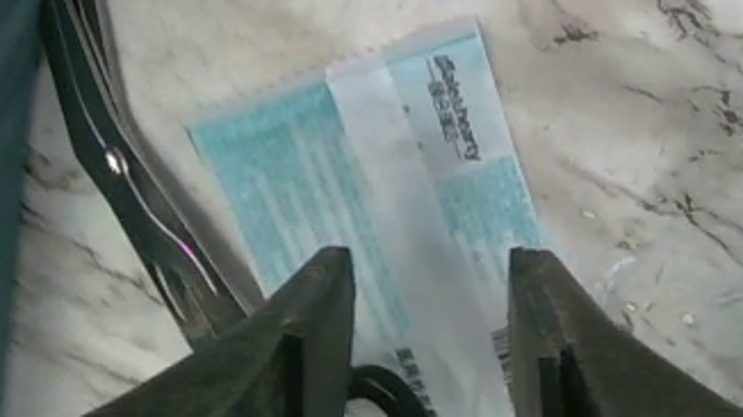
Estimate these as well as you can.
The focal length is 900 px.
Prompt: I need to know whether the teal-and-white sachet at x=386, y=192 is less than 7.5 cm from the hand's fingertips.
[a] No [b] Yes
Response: [b]

